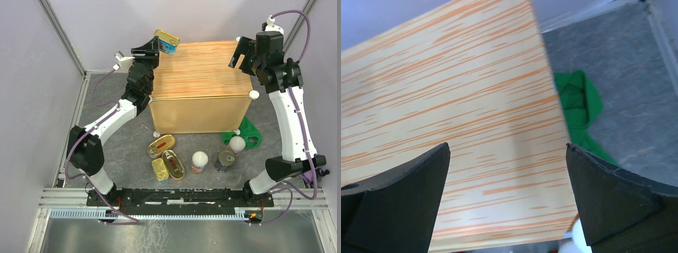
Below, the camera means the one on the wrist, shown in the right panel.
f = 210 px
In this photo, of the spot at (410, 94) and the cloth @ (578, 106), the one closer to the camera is the spot at (410, 94).
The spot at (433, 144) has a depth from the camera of 0.250 metres.
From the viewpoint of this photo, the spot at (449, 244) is 0.226 metres away.
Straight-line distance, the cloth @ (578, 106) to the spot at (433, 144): 0.385 metres.
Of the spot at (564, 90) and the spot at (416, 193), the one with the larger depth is the spot at (564, 90).
